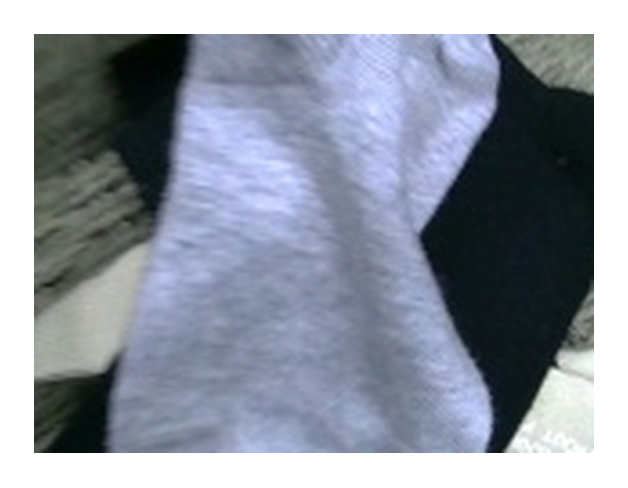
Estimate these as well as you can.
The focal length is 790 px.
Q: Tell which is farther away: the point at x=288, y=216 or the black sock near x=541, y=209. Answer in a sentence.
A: Between the point at x=288, y=216 and the black sock near x=541, y=209, the more distant from the lens is the black sock near x=541, y=209.
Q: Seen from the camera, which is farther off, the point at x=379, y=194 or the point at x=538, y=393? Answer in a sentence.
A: From the camera's viewpoint, the farther of the point at x=379, y=194 and the point at x=538, y=393 is the point at x=538, y=393.
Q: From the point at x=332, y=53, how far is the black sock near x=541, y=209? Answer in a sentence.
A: The straight-line distance between the point at x=332, y=53 and the black sock near x=541, y=209 is 7.4 cm.
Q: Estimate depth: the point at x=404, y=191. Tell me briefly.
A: The scene depth at the point at x=404, y=191 is 14.0 cm.
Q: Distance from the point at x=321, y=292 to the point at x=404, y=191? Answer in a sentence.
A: The point at x=404, y=191 and the point at x=321, y=292 are 2.8 cm apart.
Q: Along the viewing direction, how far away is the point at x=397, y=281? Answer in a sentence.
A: In this image, the depth of the point at x=397, y=281 is roughly 14.0 cm.
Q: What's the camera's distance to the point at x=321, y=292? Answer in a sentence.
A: From the lens, the point at x=321, y=292 is about 15.5 cm away.
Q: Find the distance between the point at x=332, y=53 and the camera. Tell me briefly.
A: The scene depth at the point at x=332, y=53 is 13.7 cm.
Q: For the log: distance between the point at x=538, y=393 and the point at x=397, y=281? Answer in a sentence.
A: A string stretched from the point at x=538, y=393 to the point at x=397, y=281 would measure 6.0 cm.
